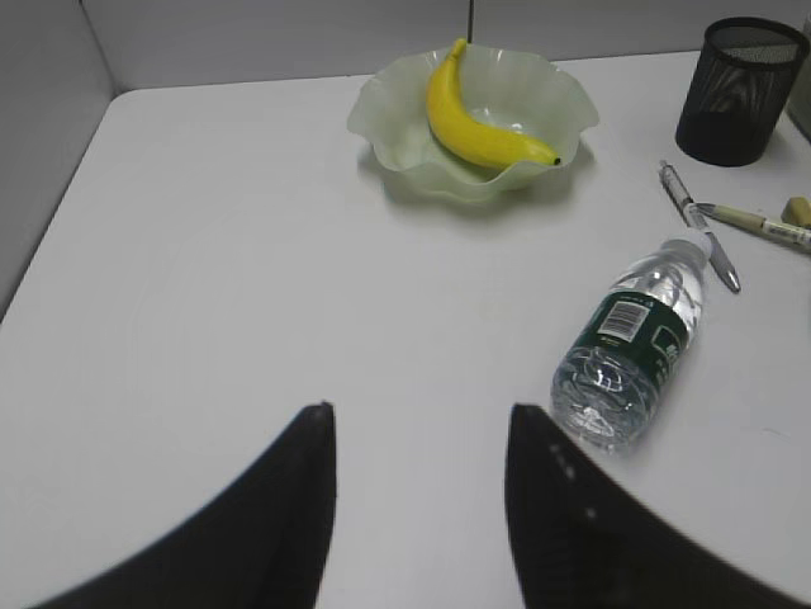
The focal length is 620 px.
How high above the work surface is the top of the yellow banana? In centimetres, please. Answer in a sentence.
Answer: Its top is 4.7 cm up.
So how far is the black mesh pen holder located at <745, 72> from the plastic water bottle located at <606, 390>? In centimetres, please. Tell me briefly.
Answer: Just about 31.4 cm.
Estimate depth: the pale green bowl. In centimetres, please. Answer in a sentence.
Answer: I'd estimate 60.9 cm.
